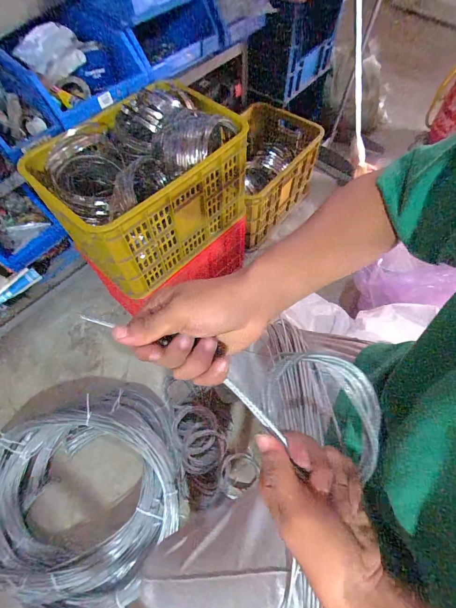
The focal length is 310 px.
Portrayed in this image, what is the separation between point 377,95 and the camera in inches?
67.70

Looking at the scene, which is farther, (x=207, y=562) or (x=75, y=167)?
(x=75, y=167)

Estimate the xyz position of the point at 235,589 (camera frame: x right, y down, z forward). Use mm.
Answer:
(10, 369, 401)

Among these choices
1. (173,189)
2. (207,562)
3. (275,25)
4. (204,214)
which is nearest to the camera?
(207,562)

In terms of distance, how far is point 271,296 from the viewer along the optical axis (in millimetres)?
278

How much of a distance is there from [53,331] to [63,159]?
87.4 centimetres

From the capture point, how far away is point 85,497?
101.2 centimetres

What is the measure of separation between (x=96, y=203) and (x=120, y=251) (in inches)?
5.65

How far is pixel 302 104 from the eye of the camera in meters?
1.414

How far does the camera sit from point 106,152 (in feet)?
2.761

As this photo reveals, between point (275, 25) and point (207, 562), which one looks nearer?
point (207, 562)

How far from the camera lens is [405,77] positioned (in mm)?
1829

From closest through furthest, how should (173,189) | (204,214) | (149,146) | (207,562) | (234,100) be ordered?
1. (207,562)
2. (173,189)
3. (149,146)
4. (204,214)
5. (234,100)

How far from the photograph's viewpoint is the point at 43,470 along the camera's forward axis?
990 millimetres

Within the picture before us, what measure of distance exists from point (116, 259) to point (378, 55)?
5.628 ft

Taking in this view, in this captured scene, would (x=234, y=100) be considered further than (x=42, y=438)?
Yes

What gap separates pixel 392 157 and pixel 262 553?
1920 mm

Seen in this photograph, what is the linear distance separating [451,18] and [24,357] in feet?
9.152

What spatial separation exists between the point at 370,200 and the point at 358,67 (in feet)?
5.101

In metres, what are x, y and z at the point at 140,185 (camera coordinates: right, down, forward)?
(-0.253, -0.342, 0.894)

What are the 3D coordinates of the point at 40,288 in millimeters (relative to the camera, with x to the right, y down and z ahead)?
(-757, -61, 1253)

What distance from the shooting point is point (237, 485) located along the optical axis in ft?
3.209

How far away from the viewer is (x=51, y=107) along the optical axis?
82.0 centimetres
